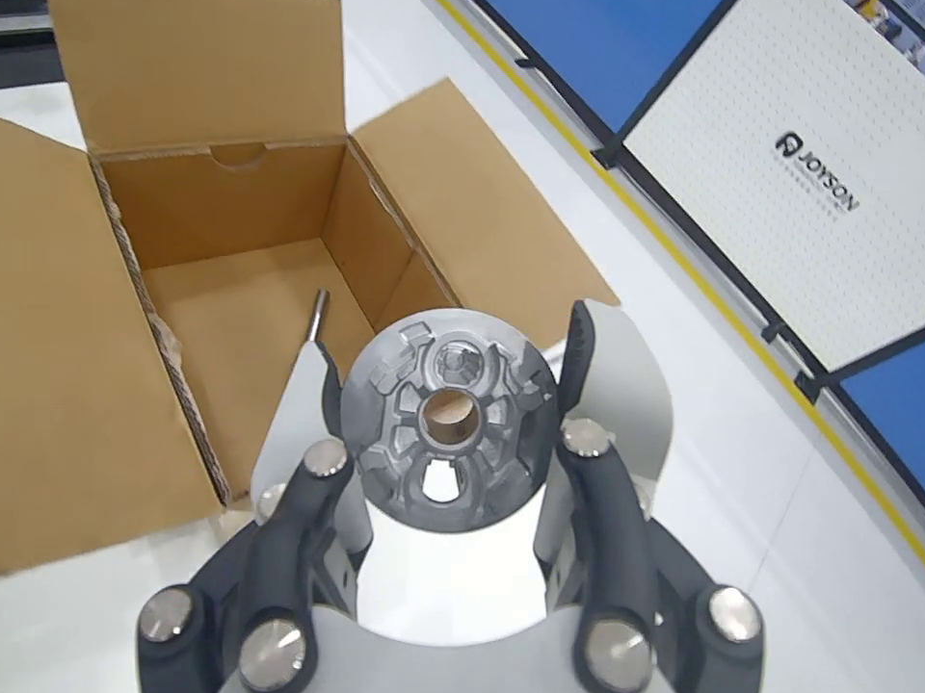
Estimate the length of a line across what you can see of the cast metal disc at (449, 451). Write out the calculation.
Real span ~ 5.5 cm
Opposite edges: (449, 308), (449, 533)
Span in pixels = 533 - 308 = 225 px
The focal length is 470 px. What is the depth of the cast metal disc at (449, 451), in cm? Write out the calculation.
Distance from the camera = focal length * real span / span in pixels = 470 * 5.5 / 225 = 11.5 cm
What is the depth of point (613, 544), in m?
0.070
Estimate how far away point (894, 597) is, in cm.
160.8
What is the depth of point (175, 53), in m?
0.354
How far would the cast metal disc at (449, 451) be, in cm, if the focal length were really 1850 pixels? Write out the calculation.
Distance from the camera = focal length * real span / span in pixels = 1850 * 5.5 / 225 = 45.2 cm
